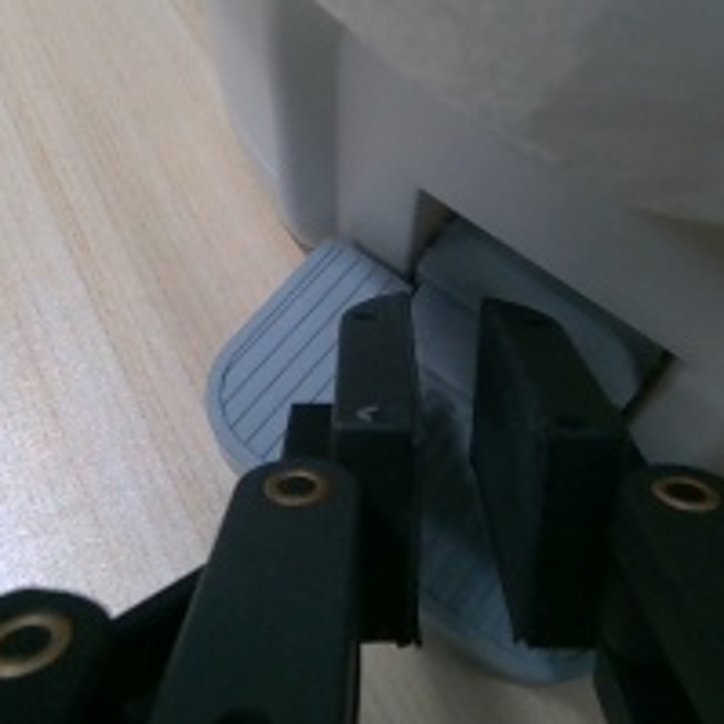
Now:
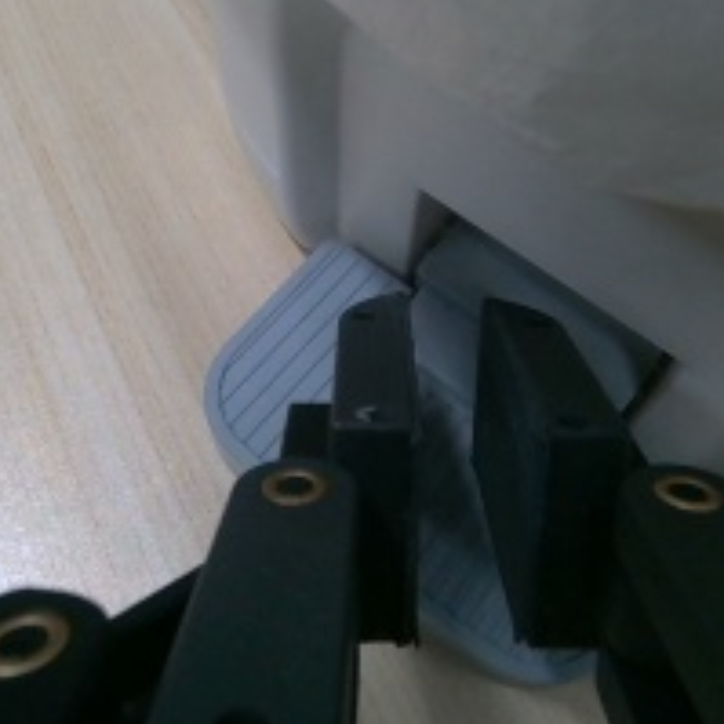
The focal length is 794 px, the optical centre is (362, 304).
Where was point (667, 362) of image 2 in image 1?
[669, 361]
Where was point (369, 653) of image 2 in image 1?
[371, 652]
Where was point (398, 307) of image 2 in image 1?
[399, 306]
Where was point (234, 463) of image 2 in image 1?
[236, 464]
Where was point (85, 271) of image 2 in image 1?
[84, 271]
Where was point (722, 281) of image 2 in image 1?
[723, 283]
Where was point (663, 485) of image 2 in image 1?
on the gripper
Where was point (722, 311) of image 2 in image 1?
[723, 311]
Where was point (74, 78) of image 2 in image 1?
[70, 75]
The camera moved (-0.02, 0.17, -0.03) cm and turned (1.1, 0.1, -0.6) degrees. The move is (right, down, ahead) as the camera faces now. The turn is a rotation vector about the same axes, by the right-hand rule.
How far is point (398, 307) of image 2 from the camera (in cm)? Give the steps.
In image 1: (399, 306)
Lens distortion: small
With the camera's turn undone = (399, 306) rotated by (-1.1, -0.1, 0.6) degrees = (398, 322)
Disparity in y = 322 - 307 = 15 px
Pixels from centre = 322 - 304 = 18 px
Depth = (focal length * move down - pixels from centre * move ahead) / disparity = (794 * 0.17 - 18 * (-0.03)) / 15 = (134.98 - (-0.54)) / 15 = 135.52 / 15 = 9.0 cm
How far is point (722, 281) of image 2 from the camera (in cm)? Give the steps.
In image 1: (723, 283)
Lens distortion: small
With the camera's turn undone = (723, 283) rotated by (-1.1, -0.1, 0.6) degrees = (721, 302)
Disparity in y = 302 - 281 = 21 px
Pixels from centre = 302 - 304 = -2 px
Depth = (focal length * move down - pixels from centre * move ahead) / disparity = (794 * 0.17 - (-2) * (-0.03)) / 21 = (134.98 - 0.06) / 21 = 134.92 / 21 = 6.4 cm
